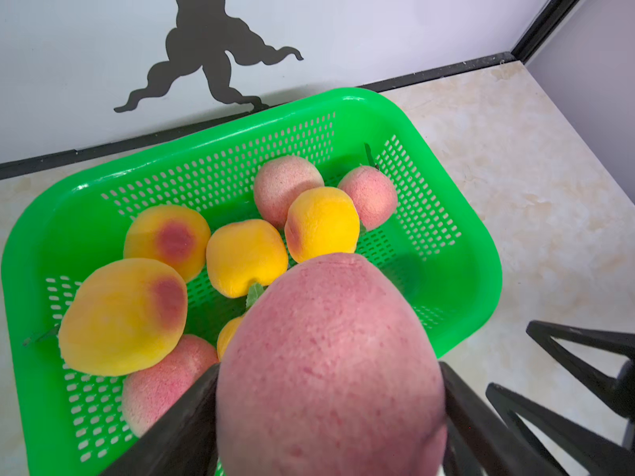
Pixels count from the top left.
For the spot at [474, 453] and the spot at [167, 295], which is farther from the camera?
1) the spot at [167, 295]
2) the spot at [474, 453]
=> 1)
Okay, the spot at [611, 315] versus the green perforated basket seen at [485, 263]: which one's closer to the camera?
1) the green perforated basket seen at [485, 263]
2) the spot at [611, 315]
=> 1)
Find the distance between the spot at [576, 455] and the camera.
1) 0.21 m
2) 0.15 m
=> 2)
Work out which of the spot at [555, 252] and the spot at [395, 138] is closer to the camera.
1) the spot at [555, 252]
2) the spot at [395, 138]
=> 2)
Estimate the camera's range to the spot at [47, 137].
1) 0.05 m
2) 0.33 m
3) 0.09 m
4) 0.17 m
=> 2)
